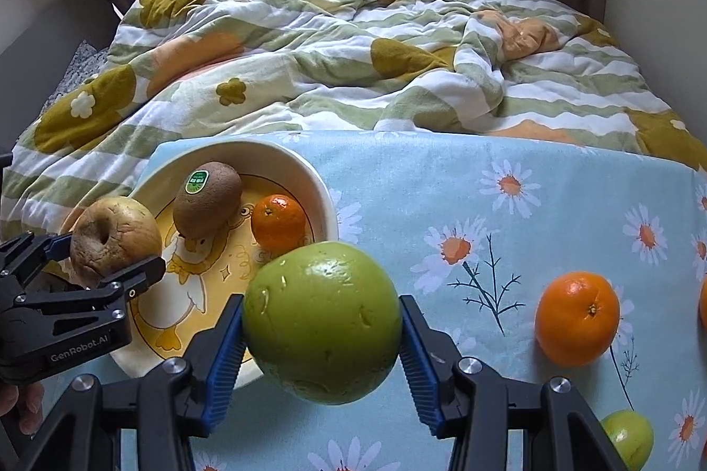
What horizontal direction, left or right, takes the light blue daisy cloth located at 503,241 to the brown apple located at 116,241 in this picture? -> left
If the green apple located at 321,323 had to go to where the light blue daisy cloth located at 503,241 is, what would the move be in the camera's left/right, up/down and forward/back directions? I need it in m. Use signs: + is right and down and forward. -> [0.129, -0.014, 0.116]
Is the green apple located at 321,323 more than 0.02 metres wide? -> yes
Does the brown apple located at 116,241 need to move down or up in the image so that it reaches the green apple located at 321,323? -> down
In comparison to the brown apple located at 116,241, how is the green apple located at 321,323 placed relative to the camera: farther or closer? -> closer
